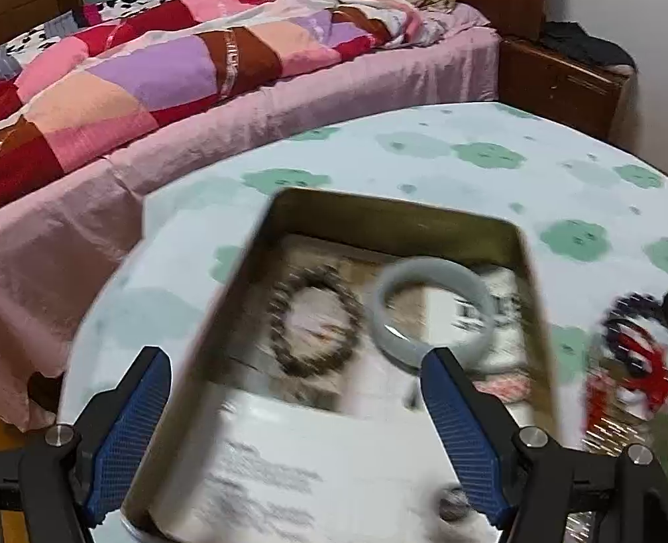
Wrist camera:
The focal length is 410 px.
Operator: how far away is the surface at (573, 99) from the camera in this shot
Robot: approximately 124.4 cm
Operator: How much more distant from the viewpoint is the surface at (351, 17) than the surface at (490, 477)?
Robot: approximately 101.0 cm
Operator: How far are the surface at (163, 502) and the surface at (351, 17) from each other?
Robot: approximately 129.2 cm
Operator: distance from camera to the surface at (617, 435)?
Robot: approximately 15.8 cm
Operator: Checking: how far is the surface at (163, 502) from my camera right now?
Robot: approximately 13.4 cm
